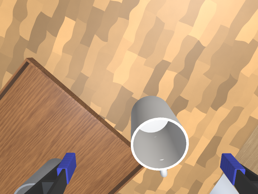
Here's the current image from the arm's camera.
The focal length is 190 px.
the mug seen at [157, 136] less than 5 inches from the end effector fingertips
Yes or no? no
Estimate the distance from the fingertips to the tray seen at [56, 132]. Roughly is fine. Distance is 11 inches.
